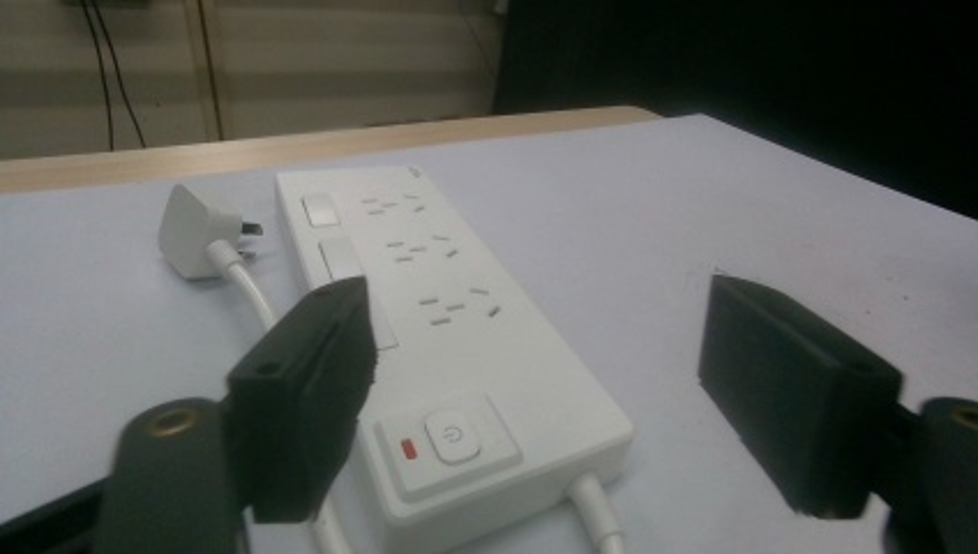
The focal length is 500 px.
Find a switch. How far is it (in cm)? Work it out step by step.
Pixel: (453, 437)
Edge pixels: (435, 444), (470, 427)
Size in the image = sqrt((470 - 435)^2 + (444 - 427)^2) = 39 px
Real size: about 1.2 cm
Depth = focal length * real size / size in the image = 500 * 1.2 / 39 = 15.4 cm
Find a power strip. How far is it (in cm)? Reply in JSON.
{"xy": [490, 416], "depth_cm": 16.1}
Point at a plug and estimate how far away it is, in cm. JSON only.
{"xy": [201, 218], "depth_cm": 21.7}
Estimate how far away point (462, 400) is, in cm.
16.5
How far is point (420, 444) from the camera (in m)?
0.147
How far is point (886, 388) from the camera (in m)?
0.065
